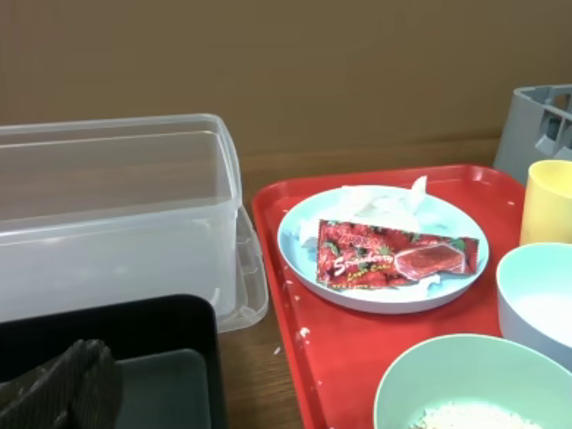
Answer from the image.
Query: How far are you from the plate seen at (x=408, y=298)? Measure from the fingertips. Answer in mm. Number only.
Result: 280
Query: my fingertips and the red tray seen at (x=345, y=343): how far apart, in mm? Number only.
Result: 250
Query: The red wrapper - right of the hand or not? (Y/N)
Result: Y
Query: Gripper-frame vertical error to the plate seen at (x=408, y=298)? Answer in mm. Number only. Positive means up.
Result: -160
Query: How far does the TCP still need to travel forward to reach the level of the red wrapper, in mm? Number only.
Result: 251
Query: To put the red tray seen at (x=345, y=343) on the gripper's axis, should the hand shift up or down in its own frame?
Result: down
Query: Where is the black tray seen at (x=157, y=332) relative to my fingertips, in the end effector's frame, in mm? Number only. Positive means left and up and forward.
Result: [126, -145, 171]
